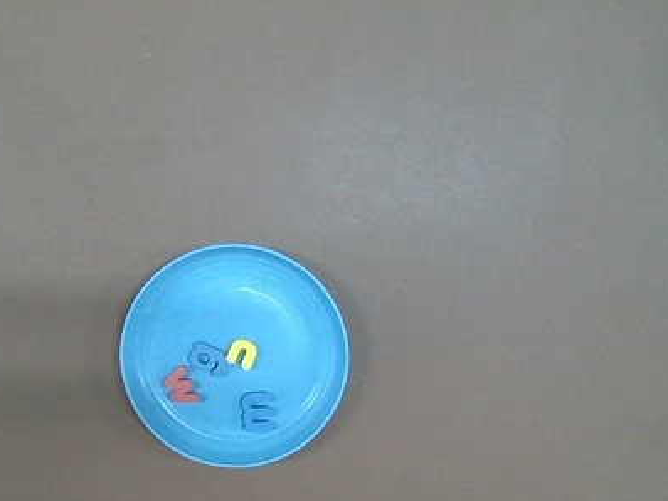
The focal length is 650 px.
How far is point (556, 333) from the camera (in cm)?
58.4
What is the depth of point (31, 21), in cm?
55.1
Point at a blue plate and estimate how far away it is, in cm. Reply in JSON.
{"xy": [233, 347], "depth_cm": 58.0}
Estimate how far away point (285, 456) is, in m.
0.571
